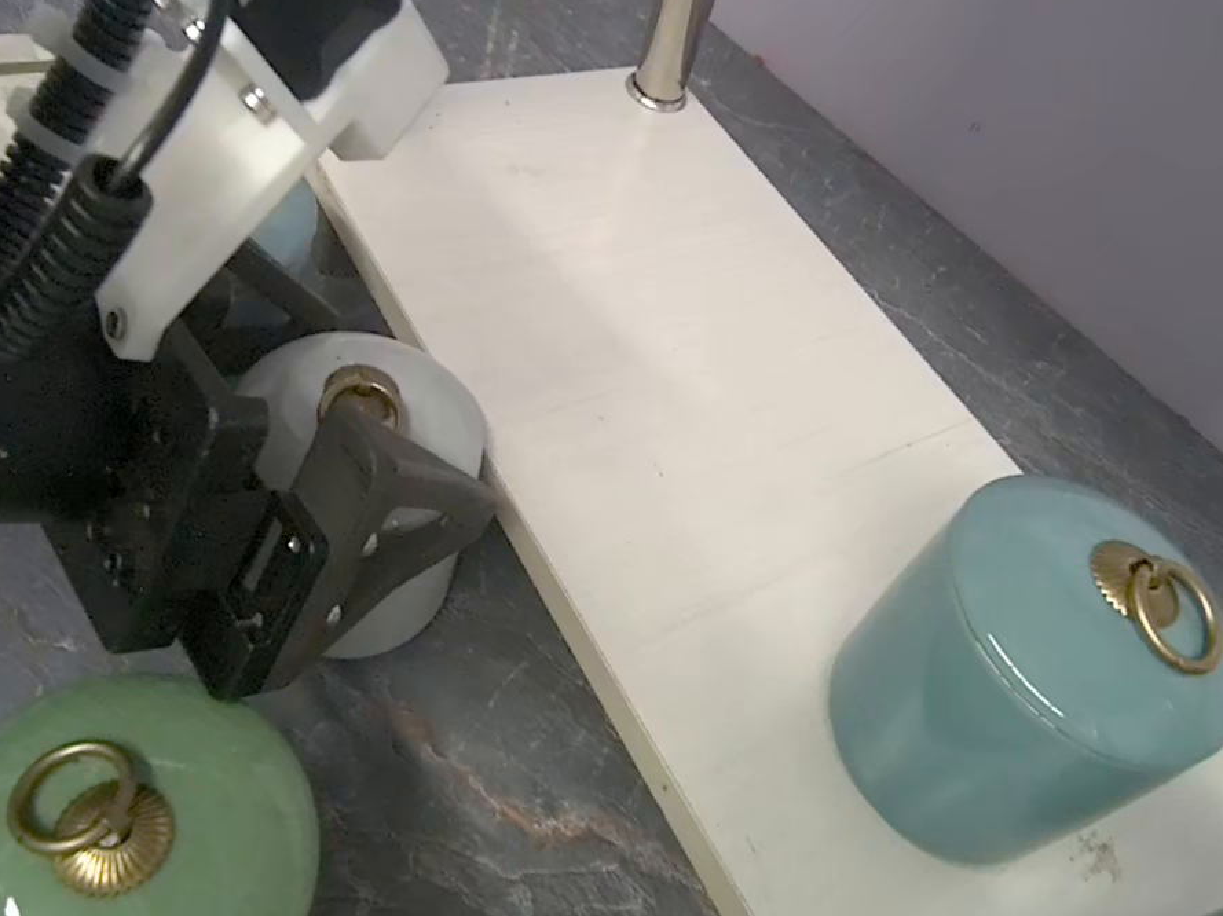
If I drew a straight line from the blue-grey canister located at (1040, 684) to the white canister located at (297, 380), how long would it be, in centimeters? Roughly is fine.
19 centimeters
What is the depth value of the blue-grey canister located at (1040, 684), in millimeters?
206 millimeters
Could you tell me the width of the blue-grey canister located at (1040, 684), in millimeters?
98 millimeters
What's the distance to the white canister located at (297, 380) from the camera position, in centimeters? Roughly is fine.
24 centimeters
